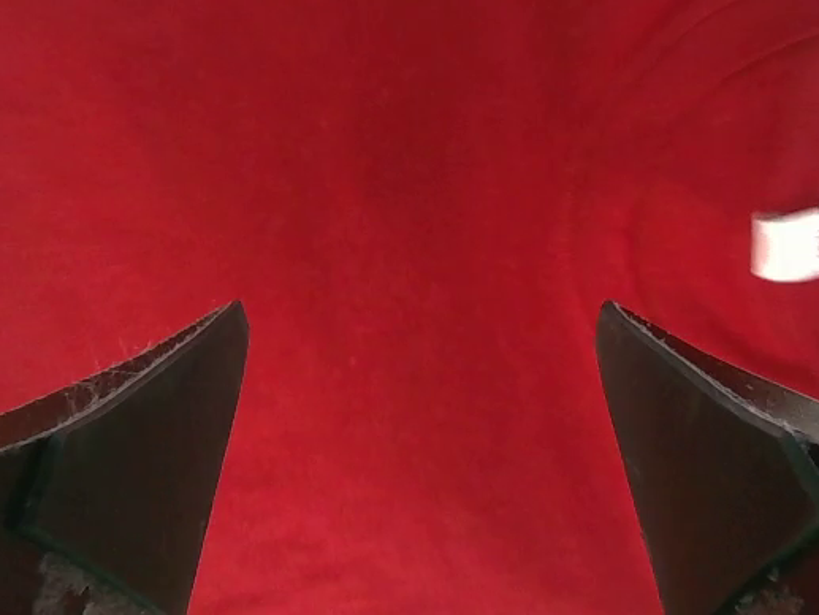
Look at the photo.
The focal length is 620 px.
The TCP must translate sideways to align with the white neck label, by 125 mm right.
The separation between the fingertips and the dark red t-shirt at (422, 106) measures 86 mm.
To be level with the white neck label, the gripper must still advance 50 mm.
